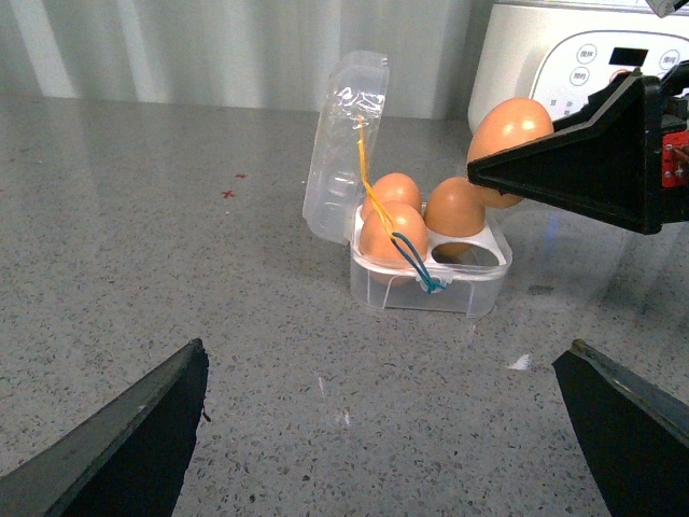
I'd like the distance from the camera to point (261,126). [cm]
Point (261,126) appears at a camera distance of 62.0 cm.
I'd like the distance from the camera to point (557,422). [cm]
Point (557,422) appears at a camera distance of 20.5 cm.
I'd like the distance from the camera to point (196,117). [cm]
Point (196,117) appears at a camera distance of 64.1 cm.
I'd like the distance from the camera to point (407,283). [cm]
Point (407,283) appears at a camera distance of 25.8 cm.
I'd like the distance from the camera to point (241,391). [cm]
Point (241,391) appears at a camera distance of 21.1 cm.
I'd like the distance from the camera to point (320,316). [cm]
Point (320,316) appears at a camera distance of 26.2 cm.
